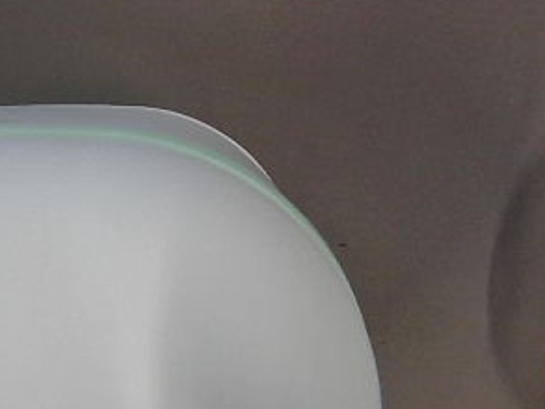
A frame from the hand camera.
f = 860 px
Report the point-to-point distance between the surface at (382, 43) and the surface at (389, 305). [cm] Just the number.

10.0

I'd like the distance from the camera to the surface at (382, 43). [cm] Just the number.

32.4

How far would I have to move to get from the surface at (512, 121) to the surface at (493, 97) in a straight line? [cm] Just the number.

1.2

